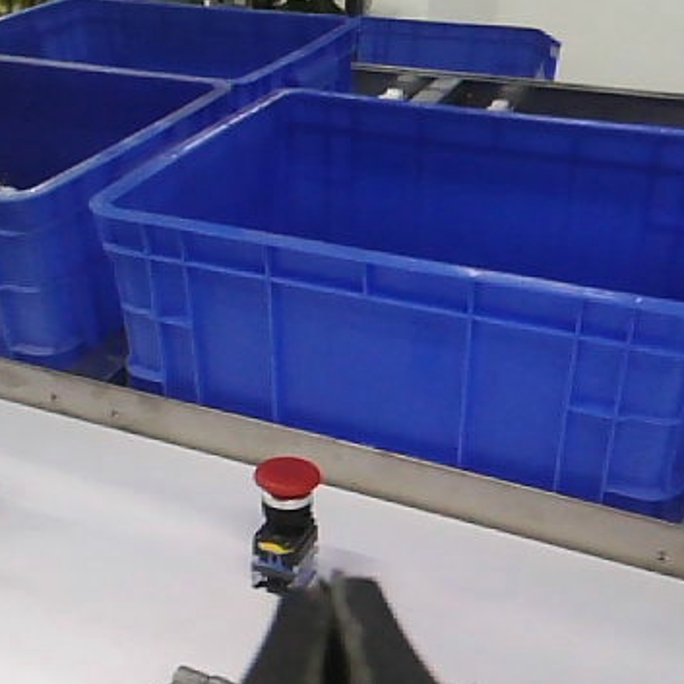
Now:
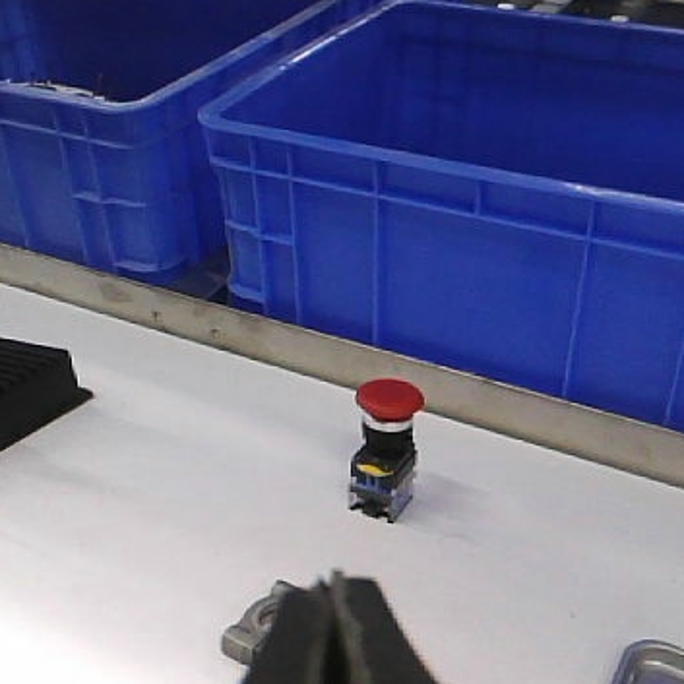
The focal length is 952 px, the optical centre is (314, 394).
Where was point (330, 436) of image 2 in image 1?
[232, 515]
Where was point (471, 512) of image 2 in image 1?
hidden
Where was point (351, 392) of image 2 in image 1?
[251, 470]
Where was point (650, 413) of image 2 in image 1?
[540, 480]
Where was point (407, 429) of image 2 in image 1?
[306, 505]
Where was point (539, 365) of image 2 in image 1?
[434, 437]
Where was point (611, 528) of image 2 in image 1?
[508, 594]
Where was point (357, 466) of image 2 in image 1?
[259, 544]
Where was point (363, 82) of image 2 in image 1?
[256, 167]
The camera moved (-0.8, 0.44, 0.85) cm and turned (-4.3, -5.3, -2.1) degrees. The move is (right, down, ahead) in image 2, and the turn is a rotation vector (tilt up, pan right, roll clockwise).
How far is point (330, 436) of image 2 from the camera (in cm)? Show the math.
Match in image 1: (232, 515)
Lens distortion: small
With the camera's turn undone = (232, 515) rotated by (4.3, 5.3, 2.1) degrees = (318, 441)
Shift in x = 318 - 330 = -12 px
Pixels from centre = 318 - 314 = 4 px
Depth = (focal length × move right - pixels from centre × move ahead) / shift = (952 × (-0.8) - 4 × 0.85) / (-12) = (-761.6 - 3.4) / (-12) = -765 / (-12) = 63.8 cm
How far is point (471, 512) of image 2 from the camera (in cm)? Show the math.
Match in image 1: hidden, so can't triangulate
Estimated depth ≈ 56.9 cm
